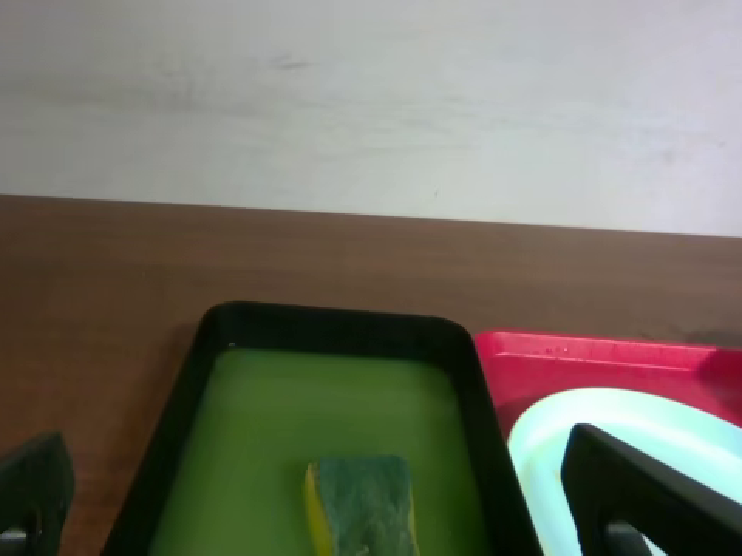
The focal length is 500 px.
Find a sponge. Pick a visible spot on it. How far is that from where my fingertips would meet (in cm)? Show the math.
Where the fingertips would meet: pixel (317, 456), depth ~ 9.5 cm
Sponge: pixel (356, 488), depth ~ 24.9 cm
Ahead = object depth - fingertip depth = 24.9 - 9.5 = 15.4 cm
Right of the fingertips ~ 1.8 cm
Down from the fingertips ~ 7.1 cm
Total distance = sqrt(ahead**2 + right**2 + down**2) = sqrt(15.4**2 + 1.8**2 + 7.1**2) = 17.1 cm
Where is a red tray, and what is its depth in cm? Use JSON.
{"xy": [538, 365], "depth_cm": 38.4}
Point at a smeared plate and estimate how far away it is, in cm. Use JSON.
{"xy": [682, 434], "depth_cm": 32.2}
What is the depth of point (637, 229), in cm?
63.2
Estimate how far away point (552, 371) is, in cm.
37.9
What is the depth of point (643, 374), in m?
0.383
